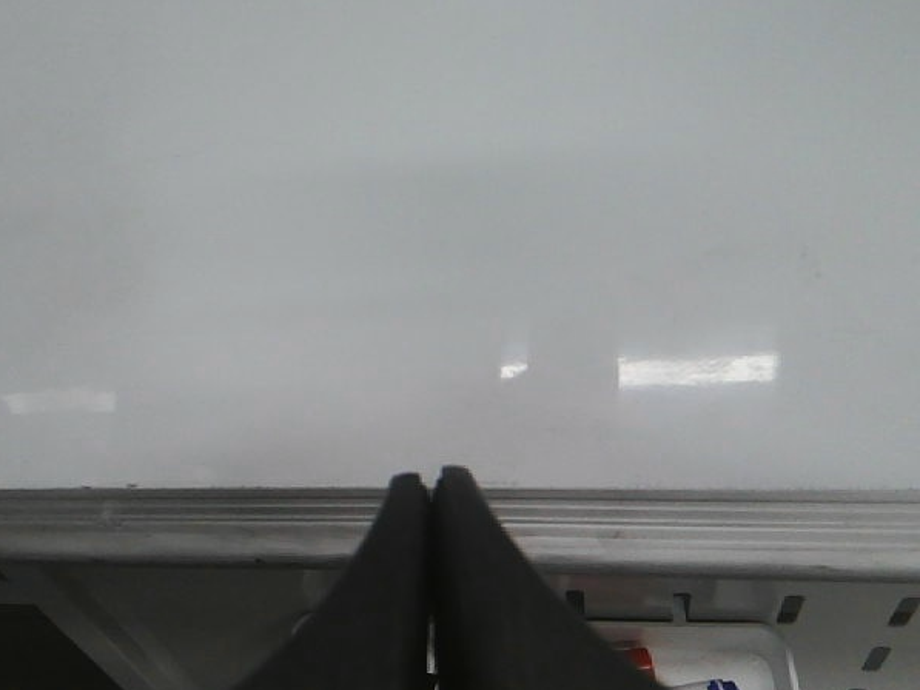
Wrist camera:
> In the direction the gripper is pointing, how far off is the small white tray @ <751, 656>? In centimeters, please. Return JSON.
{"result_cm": 13}
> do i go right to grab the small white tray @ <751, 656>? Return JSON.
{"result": true}
